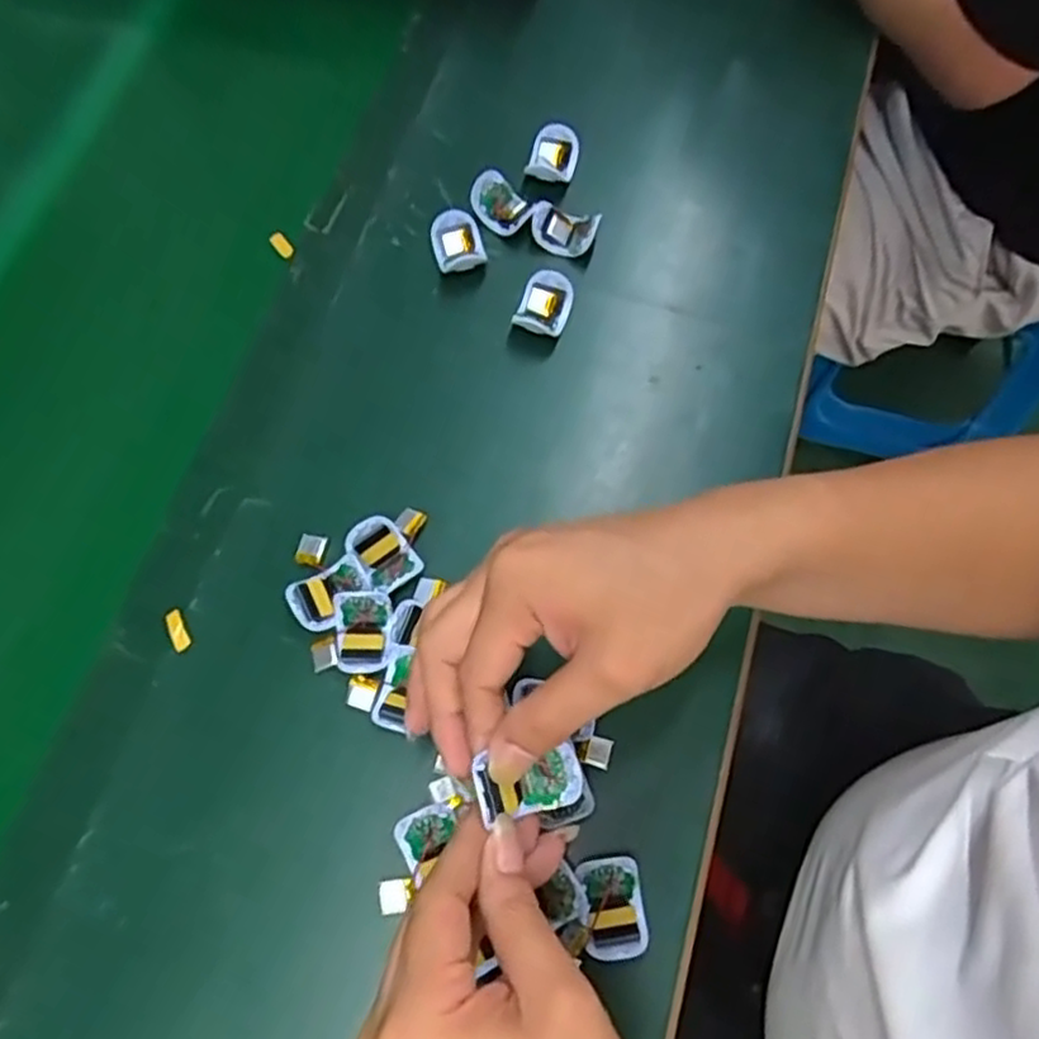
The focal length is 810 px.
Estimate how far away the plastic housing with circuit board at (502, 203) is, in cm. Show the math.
Opposite edges: (474, 180), (522, 227)
Real size ≈ 4.4 cm
Size in pixels = √((522 − 474)² + (227 − 180)²) = 67 px
Depth = focal length × real size / size in pixels = 810 × 4.4 / 67 = 53.2 cm
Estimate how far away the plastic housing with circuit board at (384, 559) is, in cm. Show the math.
Opposite edges: (358, 522), (405, 585)
Real size ≈ 4.3 cm
Size in pixels = √((405 − 358)² + (585 − 522)²) = 79 px
Depth = focal length × real size / size in pixels = 810 × 4.3 / 79 = 44.1 cm
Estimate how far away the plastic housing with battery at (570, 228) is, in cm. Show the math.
Opposite edges: (530, 223), (595, 238)
Real size ≈ 4.3 cm
Size in pixels = √((595 − 530)² + (238 − 223)²) = 67 px
Depth = focal length × real size / size in pixels = 810 × 4.3 / 67 = 52.0 cm
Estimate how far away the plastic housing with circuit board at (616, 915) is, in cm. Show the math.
Opposite edges: (604, 856), (618, 962)
Real size ≈ 5.0 cm
Size in pixels = √((618 − 604)² + (962 − 856)²) = 107 px
Depth = focal length × real size / size in pixels = 810 × 5.0 / 107 = 37.9 cm
